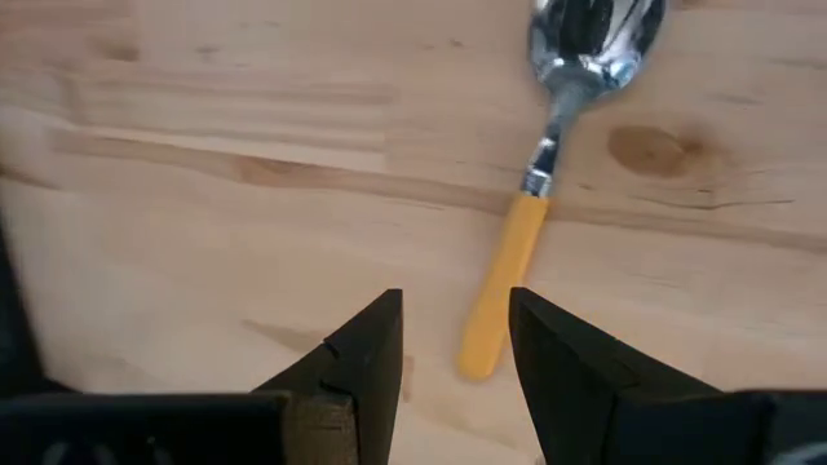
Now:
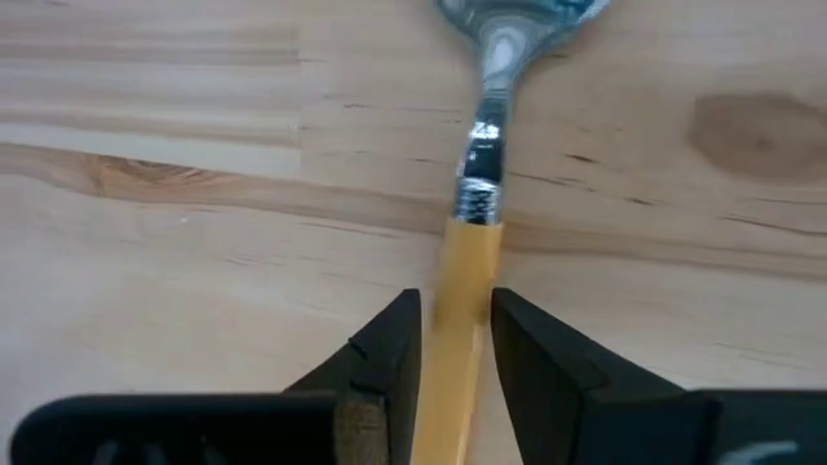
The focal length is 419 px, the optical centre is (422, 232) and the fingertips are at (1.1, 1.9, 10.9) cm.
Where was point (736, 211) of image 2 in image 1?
[638, 193]
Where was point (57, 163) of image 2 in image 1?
[217, 161]
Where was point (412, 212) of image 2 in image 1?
[458, 194]
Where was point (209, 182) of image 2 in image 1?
[321, 174]
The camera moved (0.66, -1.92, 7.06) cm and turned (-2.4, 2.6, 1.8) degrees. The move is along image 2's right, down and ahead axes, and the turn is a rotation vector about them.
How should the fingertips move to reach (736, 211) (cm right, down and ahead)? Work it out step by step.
In image 1: (638, 193)
Lens distortion: small
With the camera's turn undone = (638, 193) rotated by (2.4, -2.6, -1.8) degrees = (614, 170)
Shift in x = 614 − 736 = -122 px
Pixels from centre = 614 − 422 = 192 px
Depth = (focal length × move right − pixels from centre × move ahead) / shift = (419 × 0.66 − 192 × 7.06) / (-122) = (276.54 − 1355.52) / (-122) = -1078.98 / (-122) = 8.8 cm
Right of the camera = (x − centre x) × depth / focal length = (736 − 422) × 8.8 / 419 = 6.6 cm
Down from the camera = (y − centre y) × depth / focal length = (211 − 232) × 8.8 / 419 = -0.4 cm
Offset = (right, down, depth) − fingertips = (6.6, -0.4, 8.8) − (1.1, 1.9, 10.9) = (5.5, -2.3, -2.1) cm
Would closing now pinch that exact spot? no
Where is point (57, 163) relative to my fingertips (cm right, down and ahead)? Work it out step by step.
In image 1: (217, 161)
Lens distortion: small
With the camera's turn undone = (217, 161) rotated by (2.4, -2.6, -1.8) degrees = (189, 148)
Shift in x = 189 − 57 = 132 px
Pixels from centre = 189 − 422 = -233 px
Depth = (focal length × move right − pixels from centre × move ahead) / shift = (419 × 0.66 − (-233) × 7.06) / 132 = (276.54 − (-1644.98)) / 132 = 1921.52 / 132 = 14.6 cm
Right of the camera ≈ -12.9 cm
Down from the camera ≈ -2.4 cm
Offset = (right, down, depth) − fingertips = (-12.9, -2.4, 14.6) − (1.1, 1.9, 10.9) = (-14.0, -4.3, 3.7) cm
Would closing now pinch that exact spot? no
